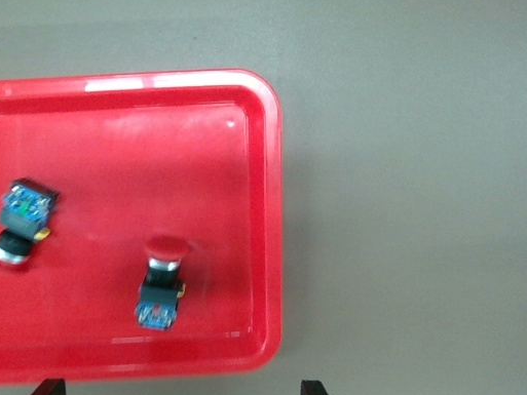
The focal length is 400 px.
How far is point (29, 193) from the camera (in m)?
0.32
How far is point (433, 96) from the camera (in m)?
0.33
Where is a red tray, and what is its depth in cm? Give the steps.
Pixel: (148, 154)
Edge pixels: (75, 77), (89, 379)
Size in pixels = √((89 − 75)² + (379 − 77)²) = 302 px
Actual size ≈ 26.2 cm
Distance = focal length × actual size / size in pixels = 400 × 26.2 / 302 = 34.7 cm
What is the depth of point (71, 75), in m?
0.32
